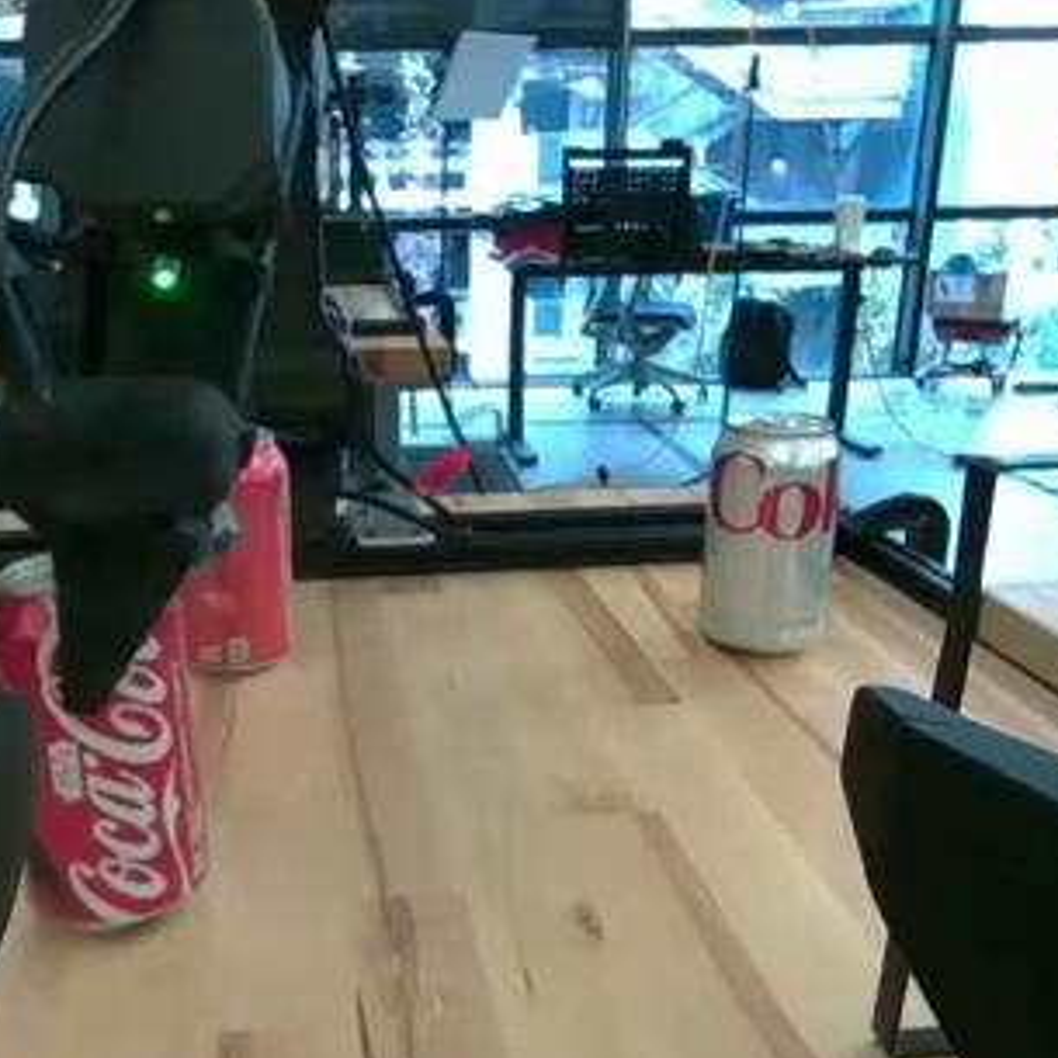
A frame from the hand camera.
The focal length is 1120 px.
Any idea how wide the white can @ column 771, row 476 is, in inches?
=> around 2.5 inches
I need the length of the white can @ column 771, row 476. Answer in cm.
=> around 13.0 centimetres
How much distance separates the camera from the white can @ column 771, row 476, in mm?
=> around 593 millimetres
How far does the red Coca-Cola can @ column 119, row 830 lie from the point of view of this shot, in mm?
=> around 386 millimetres
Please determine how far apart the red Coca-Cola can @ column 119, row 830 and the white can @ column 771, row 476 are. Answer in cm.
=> around 39.0 centimetres
